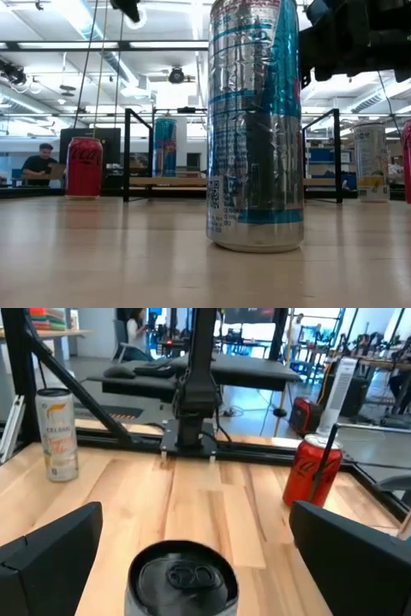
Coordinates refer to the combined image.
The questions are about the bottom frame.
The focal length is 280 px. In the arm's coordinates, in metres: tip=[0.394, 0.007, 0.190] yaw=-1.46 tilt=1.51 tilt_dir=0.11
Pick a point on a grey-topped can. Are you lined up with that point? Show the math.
Grey-topped can: pixel (182, 581)
Where the gripper would land, going straight down: (187, 596)
Offset right in the image: about -0.001 m
Offset up in the image: about 0.007 m
Image right, in the arm's axes = (cos(yaw), sin(yaw)) = (cos(-1.46), sin(-1.46)) = (0.111, -0.994)
Image up, in the arm's axes = (-sin(yaw), cos(yaw)) = (0.994, 0.111)
Move = offset right * image right + offset up * image up = -0.001 * (0.111, -0.994) + 0.007 * (0.994, 0.111) = (0.007, 0.002) m
New position = tip + move = (0.394, 0.007) + (0.007, 0.002) = (0.401, 0.009) m
Length of the move = sqrt(0.007^2 + 0.002^2) = 0.007 m
Lined up (within 0.02 m)? 0.007 < 0.02, so yes
